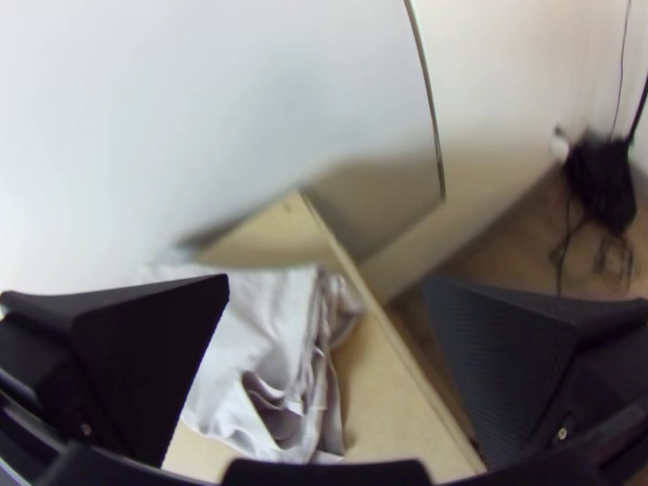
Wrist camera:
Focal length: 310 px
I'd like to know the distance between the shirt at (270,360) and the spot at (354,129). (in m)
0.329
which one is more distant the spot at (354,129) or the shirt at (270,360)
spot at (354,129)
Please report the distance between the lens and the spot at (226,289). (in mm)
105
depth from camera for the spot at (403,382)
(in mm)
240
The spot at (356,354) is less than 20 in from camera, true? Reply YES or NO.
YES
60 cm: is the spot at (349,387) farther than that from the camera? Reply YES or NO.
NO
